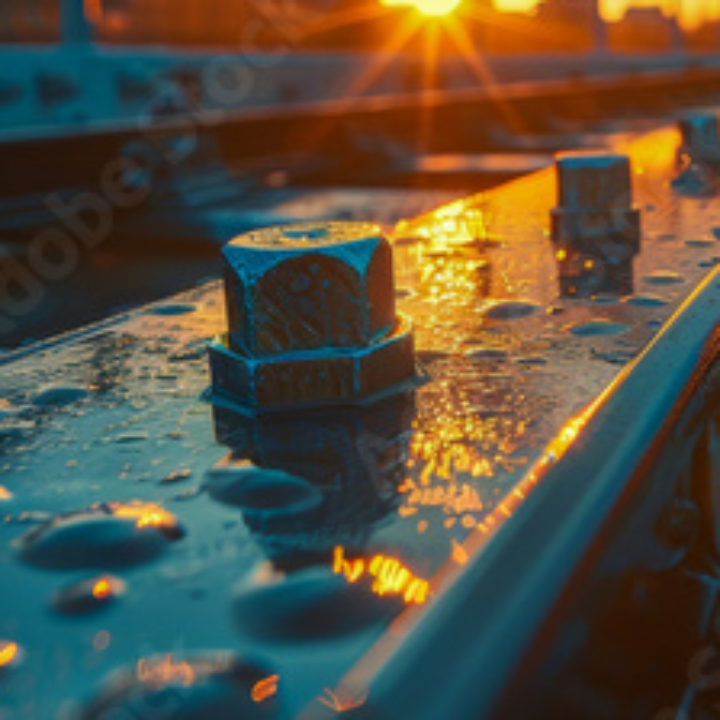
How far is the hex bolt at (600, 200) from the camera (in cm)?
52.7
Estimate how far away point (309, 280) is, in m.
0.31
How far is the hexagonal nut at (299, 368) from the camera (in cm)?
31.6
